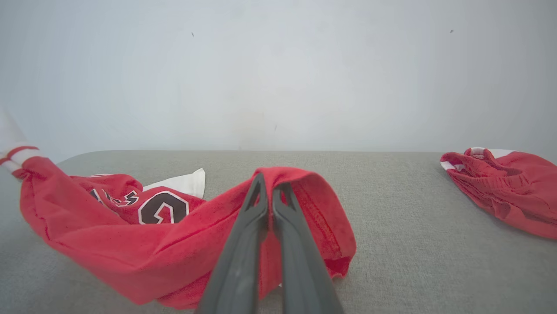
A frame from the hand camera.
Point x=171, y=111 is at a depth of 63.9 cm.
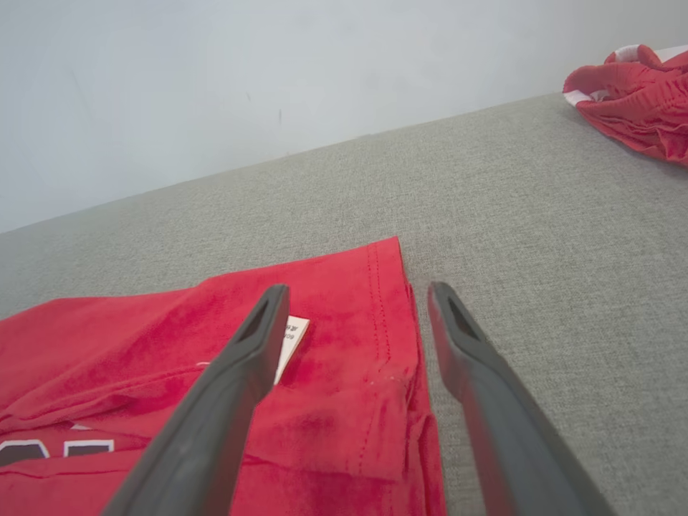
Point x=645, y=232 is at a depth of 16.9 cm.
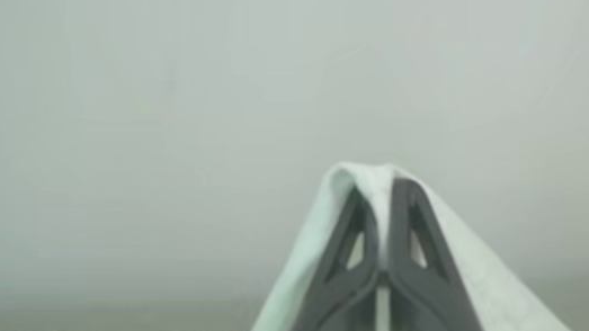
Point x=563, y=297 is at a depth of 44.2 cm.
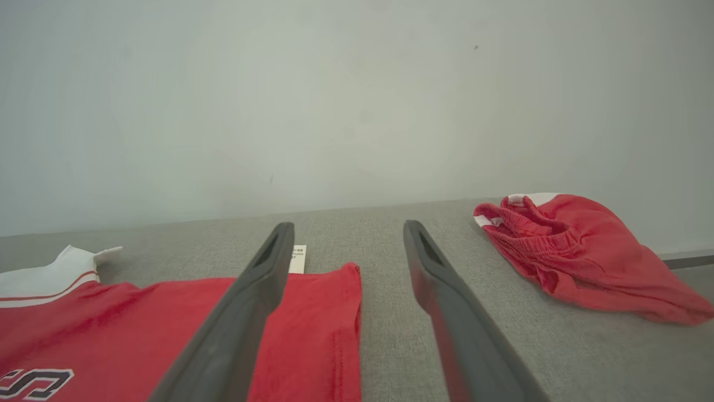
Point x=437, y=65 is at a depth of 45.1 cm.
